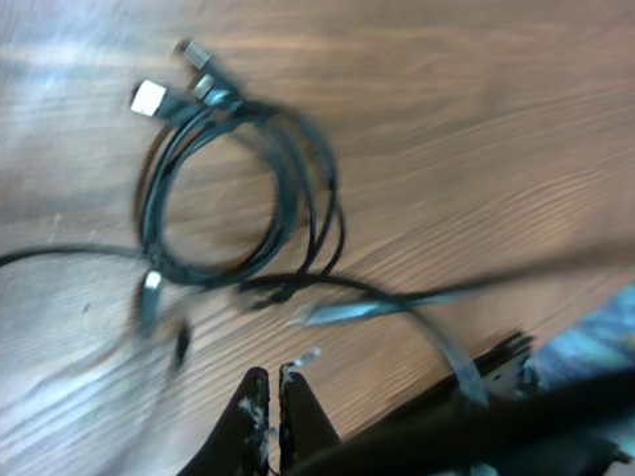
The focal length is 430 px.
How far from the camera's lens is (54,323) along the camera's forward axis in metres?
0.227

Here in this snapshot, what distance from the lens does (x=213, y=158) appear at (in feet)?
0.847

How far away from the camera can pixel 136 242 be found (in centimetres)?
24.3

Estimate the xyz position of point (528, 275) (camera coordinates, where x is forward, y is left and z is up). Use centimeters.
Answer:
(56.3, -26.4, -4.8)

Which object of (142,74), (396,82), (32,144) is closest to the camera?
(32,144)

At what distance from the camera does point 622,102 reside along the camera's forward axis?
58.0cm

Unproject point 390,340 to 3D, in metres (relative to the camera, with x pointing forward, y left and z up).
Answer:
(0.424, -0.070, -0.099)

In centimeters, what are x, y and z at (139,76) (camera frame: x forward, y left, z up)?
(21.9, 9.4, 8.6)

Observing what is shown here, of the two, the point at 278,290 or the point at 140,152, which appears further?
the point at 278,290

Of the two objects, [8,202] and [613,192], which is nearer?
[8,202]

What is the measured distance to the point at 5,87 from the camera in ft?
0.606

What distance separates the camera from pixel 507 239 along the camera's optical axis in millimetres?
504

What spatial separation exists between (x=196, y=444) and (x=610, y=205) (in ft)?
2.132

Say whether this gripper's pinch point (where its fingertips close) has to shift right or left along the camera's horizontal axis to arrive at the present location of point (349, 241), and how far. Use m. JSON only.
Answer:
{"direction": "right", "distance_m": 0.034}

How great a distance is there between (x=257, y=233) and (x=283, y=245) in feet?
0.085

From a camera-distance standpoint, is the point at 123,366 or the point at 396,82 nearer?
the point at 123,366

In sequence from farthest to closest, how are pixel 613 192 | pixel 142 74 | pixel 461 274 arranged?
pixel 613 192, pixel 461 274, pixel 142 74

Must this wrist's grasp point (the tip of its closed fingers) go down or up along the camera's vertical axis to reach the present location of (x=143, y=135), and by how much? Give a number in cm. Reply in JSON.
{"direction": "up", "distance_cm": 9.0}

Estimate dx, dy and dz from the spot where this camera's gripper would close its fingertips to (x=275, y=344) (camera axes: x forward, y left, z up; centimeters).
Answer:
(23.8, 2.4, -4.9)

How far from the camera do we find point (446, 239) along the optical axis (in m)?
0.432

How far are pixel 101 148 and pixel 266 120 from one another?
102mm

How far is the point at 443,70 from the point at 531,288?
1.128ft

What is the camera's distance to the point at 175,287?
0.267m

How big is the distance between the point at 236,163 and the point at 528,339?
19.12 inches

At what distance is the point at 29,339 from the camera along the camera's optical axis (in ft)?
0.724

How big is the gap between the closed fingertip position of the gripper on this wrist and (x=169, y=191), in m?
0.181

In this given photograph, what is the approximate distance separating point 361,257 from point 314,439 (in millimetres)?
304
